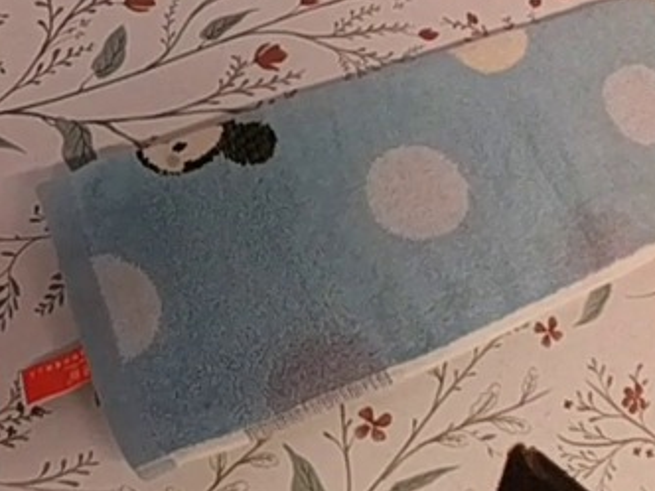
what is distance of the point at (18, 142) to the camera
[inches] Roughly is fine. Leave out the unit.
11
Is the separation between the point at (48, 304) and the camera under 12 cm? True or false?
False.
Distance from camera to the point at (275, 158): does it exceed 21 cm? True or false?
True.
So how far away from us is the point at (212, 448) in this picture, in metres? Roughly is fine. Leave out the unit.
0.24
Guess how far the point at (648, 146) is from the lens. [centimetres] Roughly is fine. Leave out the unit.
31
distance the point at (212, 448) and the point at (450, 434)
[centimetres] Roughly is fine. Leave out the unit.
9
